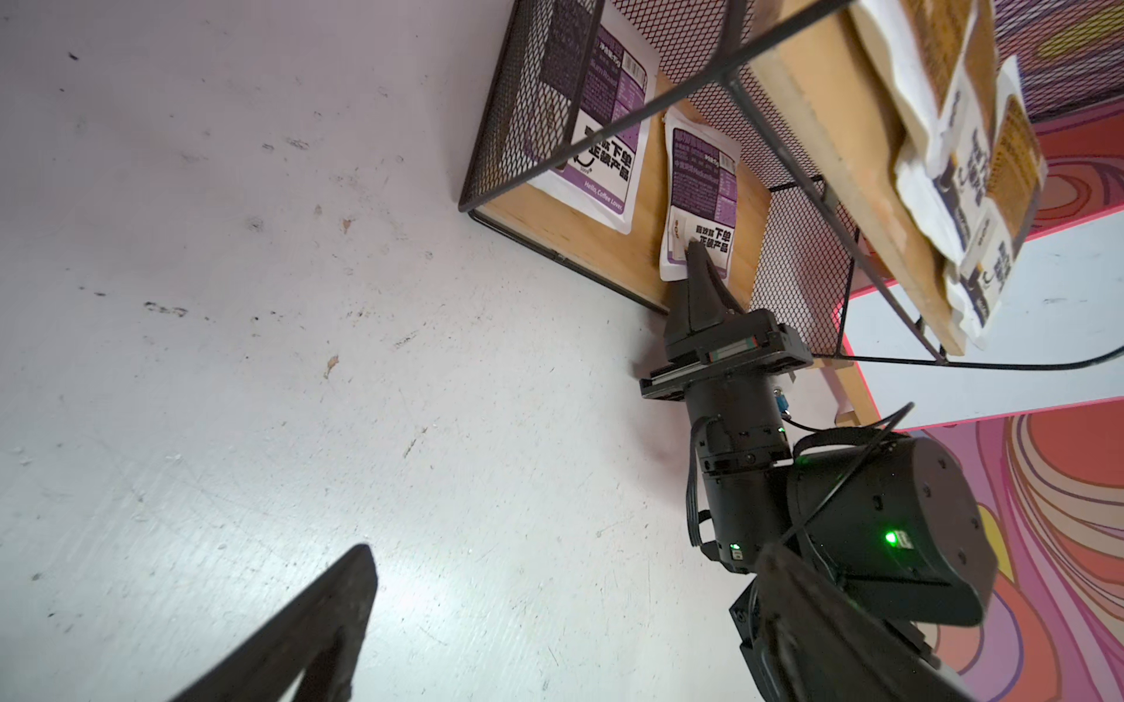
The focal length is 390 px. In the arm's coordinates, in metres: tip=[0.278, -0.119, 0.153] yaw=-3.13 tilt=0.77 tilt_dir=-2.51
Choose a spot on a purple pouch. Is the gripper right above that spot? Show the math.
Purple pouch: at (699, 176)
Going straight down, the gripper lands at: (398, 437)
Offset right in the picture ≈ 0.220 m
Offset up in the picture ≈ 0.163 m
Picture right, in the arm's axes = (cos(yaw), sin(yaw)) = (cos(-3.13), sin(-3.13)) = (-1.000, -0.012)
Picture up, in the arm's axes = (-sin(yaw), cos(yaw)) = (0.012, -1.000)
Move = offset right × picture right + offset up × picture up = 0.220 × (-1.000, -0.012) + 0.163 × (0.012, -1.000) = (-0.218, -0.166) m
Target = tip + move = (0.278, -0.119) + (-0.218, -0.166) = (0.060, -0.285) m
Distance to move = √((-0.218)² + (-0.166)²) = 0.274 m
Lined up (within 0.02 m)? 0.274 ≥ 0.02, so no
